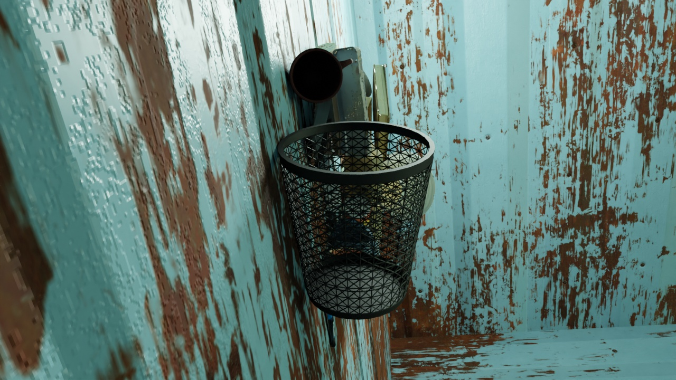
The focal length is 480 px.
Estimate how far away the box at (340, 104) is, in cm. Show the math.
Endpoints: (349, 47), (349, 155)
Physical span: about 22.1 cm
Span in the image = 155 - 47 = 108 px
Depth = focal length * physical span / span in the image = 480 * 22.1 / 108 = 98.2 cm
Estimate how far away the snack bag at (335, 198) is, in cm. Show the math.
Endpoints: (334, 184), (334, 212)
Physical span: about 6.4 cm
Span in the image = 212 - 184 = 28 px
Depth = focal length * physical span / span in the image = 480 * 6.4 / 28 = 109.7 cm
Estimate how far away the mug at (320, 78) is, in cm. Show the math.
Endpoints: (290, 66), (341, 85)
Physical span: about 9.2 cm
Span in the image = sqrt((341 - 290)^2 + (85 - 66)^2) = 54 px
Depth = focal length * physical span / span in the image = 480 * 9.2 / 54 = 81.8 cm
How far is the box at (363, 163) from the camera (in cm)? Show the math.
Endpoints: (372, 94), (364, 225)
Physical span: about 31.3 cm
Span in the image = sqrt((372 - 364)^2 + (225 - 94)^2) = 131 px
Depth = focal length * physical span / span in the image = 480 * 31.3 / 131 = 114.7 cm
